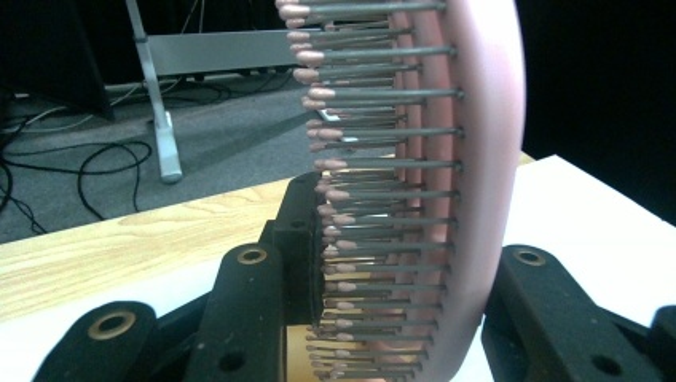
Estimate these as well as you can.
Checking: how far is the surface at <19, 183> from my camera right now? I need it in millimeters. Answer in a sentence. Answer: The z-distance from the camera to the surface at <19, 183> is 1181 millimetres.
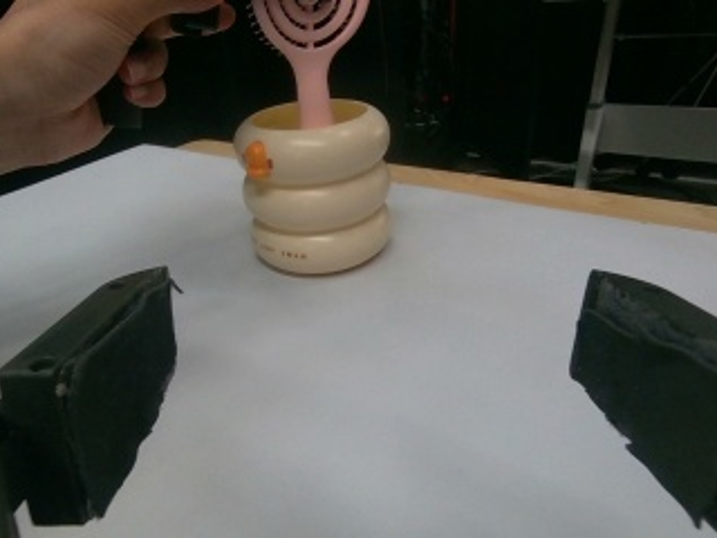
Checking: how far is the surface at <541, 418> from my camera right now? I need it in millimeters. Answer in a sentence. Answer: The z-distance from the camera to the surface at <541, 418> is 220 millimetres.
